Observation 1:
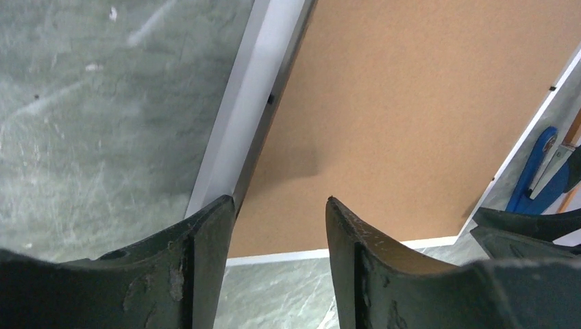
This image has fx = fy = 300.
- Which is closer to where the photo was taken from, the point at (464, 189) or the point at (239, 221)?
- the point at (239, 221)
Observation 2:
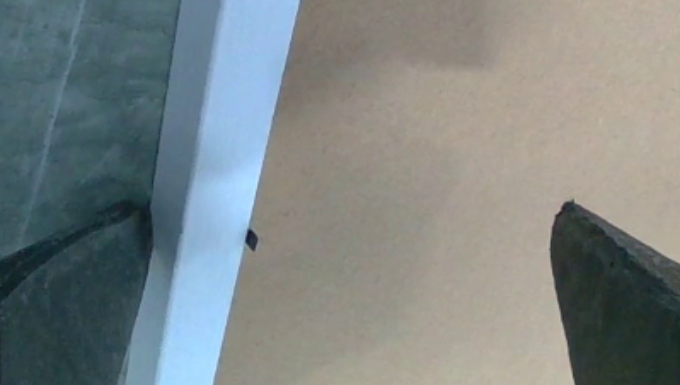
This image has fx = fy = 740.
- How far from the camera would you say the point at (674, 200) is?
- 11.6 inches
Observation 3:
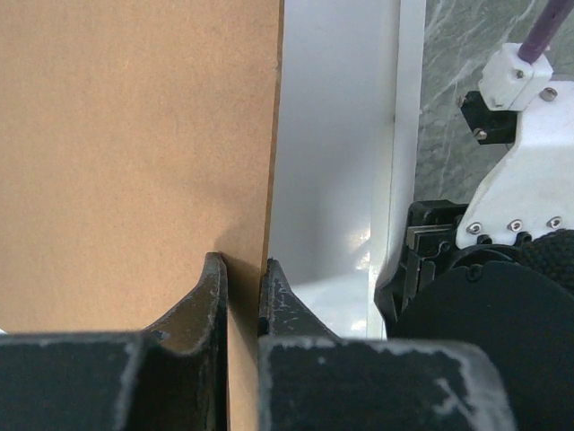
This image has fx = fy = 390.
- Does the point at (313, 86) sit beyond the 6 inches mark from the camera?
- yes
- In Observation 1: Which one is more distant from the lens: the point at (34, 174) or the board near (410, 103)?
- the board near (410, 103)
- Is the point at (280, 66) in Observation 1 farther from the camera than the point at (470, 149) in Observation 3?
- no
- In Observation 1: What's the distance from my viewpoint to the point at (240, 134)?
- 6.1 inches
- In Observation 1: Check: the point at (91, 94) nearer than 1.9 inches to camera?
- no
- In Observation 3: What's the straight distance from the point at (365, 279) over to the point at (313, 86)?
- 5.9 inches
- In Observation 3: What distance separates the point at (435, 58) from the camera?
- 10.1 inches
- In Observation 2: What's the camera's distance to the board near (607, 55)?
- 8.1 inches
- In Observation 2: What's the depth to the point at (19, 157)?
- 5.2 inches
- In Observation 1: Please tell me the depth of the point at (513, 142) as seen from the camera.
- 12.8 inches
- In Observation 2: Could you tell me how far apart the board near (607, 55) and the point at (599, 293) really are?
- 4.3 inches
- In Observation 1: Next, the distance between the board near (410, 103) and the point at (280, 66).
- 4.2 inches
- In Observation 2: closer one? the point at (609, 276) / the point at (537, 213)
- the point at (609, 276)
